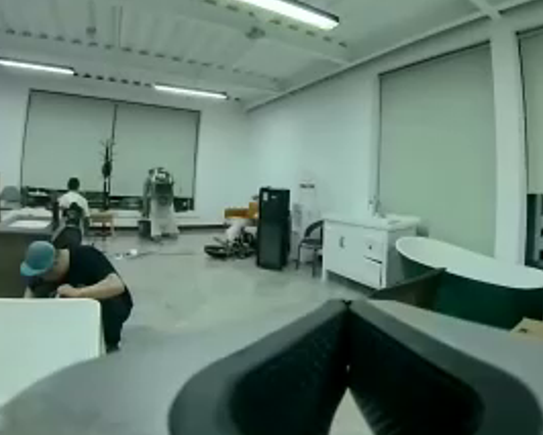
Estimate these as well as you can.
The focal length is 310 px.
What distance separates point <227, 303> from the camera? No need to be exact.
Point <227, 303> has a depth from the camera of 116 inches.
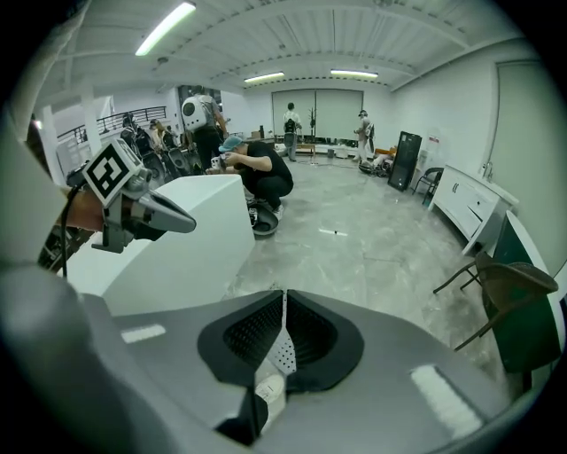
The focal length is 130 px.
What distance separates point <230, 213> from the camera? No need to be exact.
Point <230, 213> has a depth from the camera of 28 inches.
